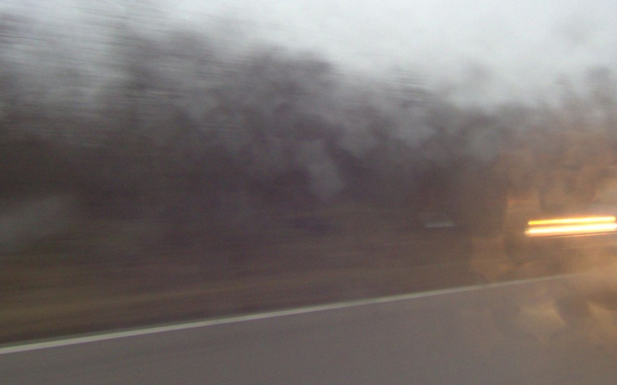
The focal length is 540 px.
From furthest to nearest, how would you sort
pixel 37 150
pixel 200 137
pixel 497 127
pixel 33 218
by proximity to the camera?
pixel 497 127, pixel 200 137, pixel 37 150, pixel 33 218

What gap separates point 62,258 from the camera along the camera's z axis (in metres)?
7.67

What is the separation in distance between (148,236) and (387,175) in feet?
18.8

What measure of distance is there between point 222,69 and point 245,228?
318 cm

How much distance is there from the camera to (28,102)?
8648 millimetres

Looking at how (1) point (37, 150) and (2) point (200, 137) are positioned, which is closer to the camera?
(1) point (37, 150)

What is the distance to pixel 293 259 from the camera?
29.3 ft

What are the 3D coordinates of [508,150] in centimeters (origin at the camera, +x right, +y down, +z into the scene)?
(532, -109, 1430)

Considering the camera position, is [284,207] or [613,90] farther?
[613,90]

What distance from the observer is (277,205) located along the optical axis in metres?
10.3

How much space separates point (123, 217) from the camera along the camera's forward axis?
884cm

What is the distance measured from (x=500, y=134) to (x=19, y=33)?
11410 mm

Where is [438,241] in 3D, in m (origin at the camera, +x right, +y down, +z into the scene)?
(2.55, 0.92, 10.62)

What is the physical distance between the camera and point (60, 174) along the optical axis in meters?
8.87

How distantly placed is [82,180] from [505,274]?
6.77 metres

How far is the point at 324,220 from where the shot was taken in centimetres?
1017

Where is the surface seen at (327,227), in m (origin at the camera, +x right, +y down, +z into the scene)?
(0.35, 0.62, 10.08)

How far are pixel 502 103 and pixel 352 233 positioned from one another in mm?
7813

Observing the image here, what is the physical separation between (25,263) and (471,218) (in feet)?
28.6

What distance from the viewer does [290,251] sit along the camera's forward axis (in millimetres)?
9066

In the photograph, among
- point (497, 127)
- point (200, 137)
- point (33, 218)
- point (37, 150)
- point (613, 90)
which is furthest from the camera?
point (613, 90)

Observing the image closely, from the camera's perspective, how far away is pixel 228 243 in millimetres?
8968

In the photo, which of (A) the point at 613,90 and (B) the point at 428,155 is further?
(A) the point at 613,90
